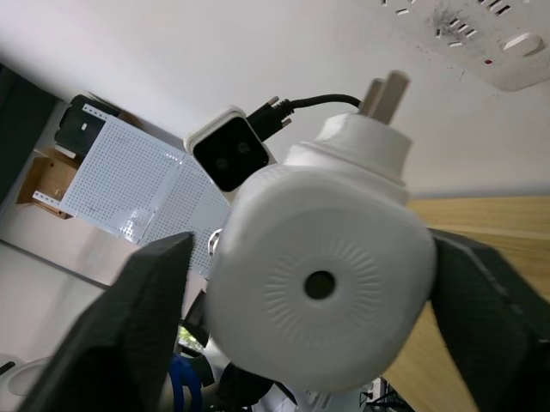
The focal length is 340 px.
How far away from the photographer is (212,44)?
473 millimetres

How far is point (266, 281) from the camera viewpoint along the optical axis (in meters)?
0.085

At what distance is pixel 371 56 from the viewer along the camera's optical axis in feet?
1.044

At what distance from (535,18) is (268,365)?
21.6 cm

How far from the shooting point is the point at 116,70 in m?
0.867

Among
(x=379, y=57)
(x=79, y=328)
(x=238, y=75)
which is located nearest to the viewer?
(x=79, y=328)

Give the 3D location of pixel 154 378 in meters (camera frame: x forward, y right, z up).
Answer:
(0.071, -0.027, -0.038)

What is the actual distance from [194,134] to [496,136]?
1.001 ft

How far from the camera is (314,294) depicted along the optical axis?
0.086 meters

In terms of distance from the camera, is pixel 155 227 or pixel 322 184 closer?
pixel 322 184

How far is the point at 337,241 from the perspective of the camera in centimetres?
8.2

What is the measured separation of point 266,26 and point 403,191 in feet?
1.103

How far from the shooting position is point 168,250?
85mm

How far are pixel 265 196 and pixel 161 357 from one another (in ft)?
0.144

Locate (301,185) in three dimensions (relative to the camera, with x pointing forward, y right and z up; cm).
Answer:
(8.1, 0.6, 0.5)

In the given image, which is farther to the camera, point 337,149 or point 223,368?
point 223,368

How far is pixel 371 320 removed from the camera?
8.7cm

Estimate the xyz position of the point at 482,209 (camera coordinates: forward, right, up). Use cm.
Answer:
(45.4, 28.1, -0.7)

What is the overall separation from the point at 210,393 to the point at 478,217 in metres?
0.403

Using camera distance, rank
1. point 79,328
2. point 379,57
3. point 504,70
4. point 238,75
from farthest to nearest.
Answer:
1. point 238,75
2. point 379,57
3. point 504,70
4. point 79,328

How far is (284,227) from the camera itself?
0.268 ft

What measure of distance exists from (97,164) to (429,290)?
1521 mm

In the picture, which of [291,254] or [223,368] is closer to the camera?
[291,254]
